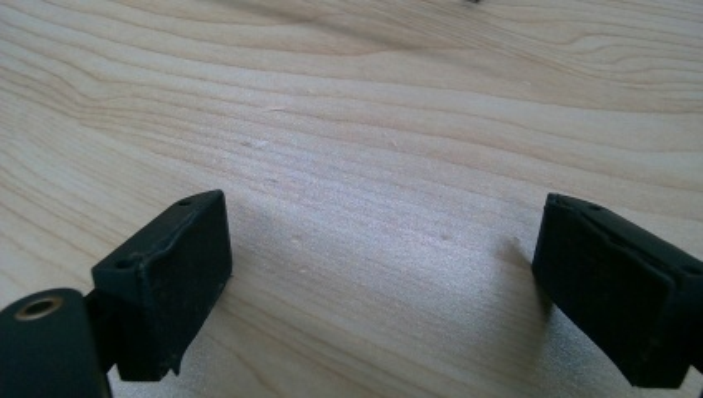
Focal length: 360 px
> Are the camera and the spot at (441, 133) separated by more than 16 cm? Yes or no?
no
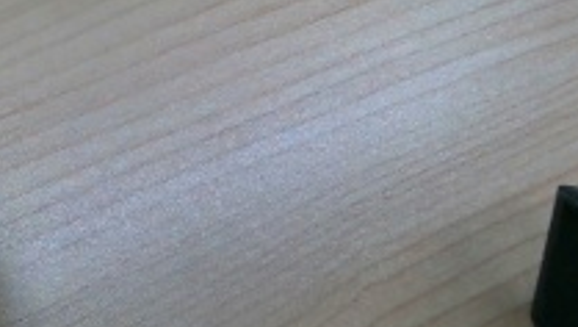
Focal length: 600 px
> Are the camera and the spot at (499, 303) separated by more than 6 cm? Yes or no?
yes
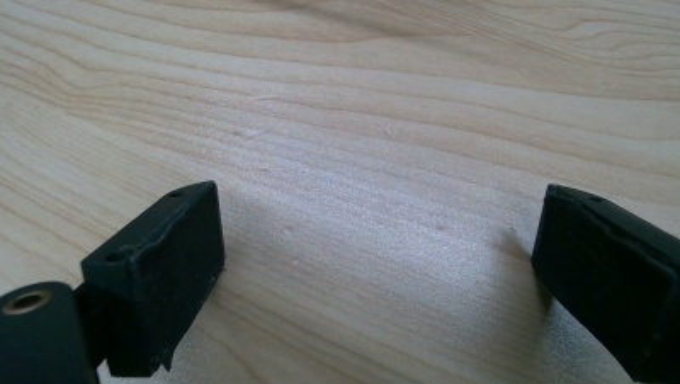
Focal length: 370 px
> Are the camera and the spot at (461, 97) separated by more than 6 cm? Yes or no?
yes
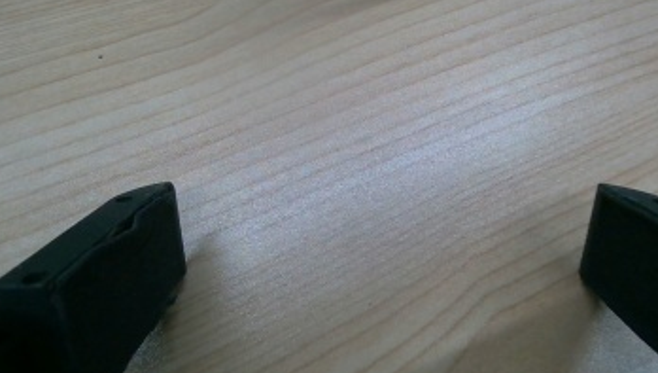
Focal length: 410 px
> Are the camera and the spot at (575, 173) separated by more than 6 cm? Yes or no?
yes
